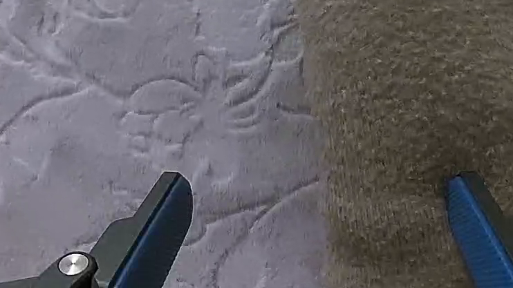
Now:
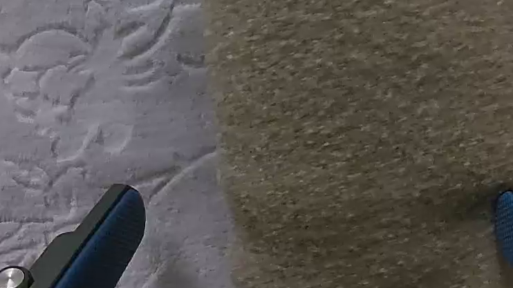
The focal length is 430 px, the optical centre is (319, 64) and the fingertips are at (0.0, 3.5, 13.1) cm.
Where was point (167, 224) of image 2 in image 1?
[267, 246]
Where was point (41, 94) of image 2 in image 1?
[155, 134]
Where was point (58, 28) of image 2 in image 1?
[170, 78]
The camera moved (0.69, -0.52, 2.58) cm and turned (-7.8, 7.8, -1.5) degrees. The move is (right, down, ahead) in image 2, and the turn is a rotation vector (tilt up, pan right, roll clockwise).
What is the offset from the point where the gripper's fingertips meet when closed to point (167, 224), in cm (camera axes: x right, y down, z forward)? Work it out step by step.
Match in image 1: (267, 246)
Lens distortion: large, but it has little effect on this depth
With the camera's turn undone = (267, 246) rotated by (7.8, -7.8, 1.5) degrees = (206, 182)
Disparity in y = 182 - 224 = -42 px
Pixels from centre = 182 - 64 = 118 px
Depth = (focal length * move down - pixels from centre * move ahead) / disparity = (430 * (-0.52) - 118 * 2.58) / (-42) = (-223.6 - 304.44) / (-42) = -528.04 / (-42) = 12.6 cm
Right of the camera: about -4.9 cm
Down from the camera: about 5.2 cm
From the fingertips = (right, down, depth) - fingertips = (-4.9, 5.2, 12.6) - (0.0, 3.5, 13.1) = (-4.9, 1.7, -0.5) cm
Between the fingers? maybe
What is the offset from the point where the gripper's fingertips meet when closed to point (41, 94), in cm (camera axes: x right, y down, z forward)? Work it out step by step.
Match in image 1: (155, 134)
Lens distortion: too large to triangulate
Depth by eye: about 11.3 cm
Right of the camera: about -8.6 cm
Down from the camera: about 0.9 cm
From the fingertips = (right, down, depth) - fingertips = (-8.6, 0.9, 11.3) - (0.0, 3.5, 13.1) = (-8.6, -2.6, -1.8) cm
Between the fingers? no
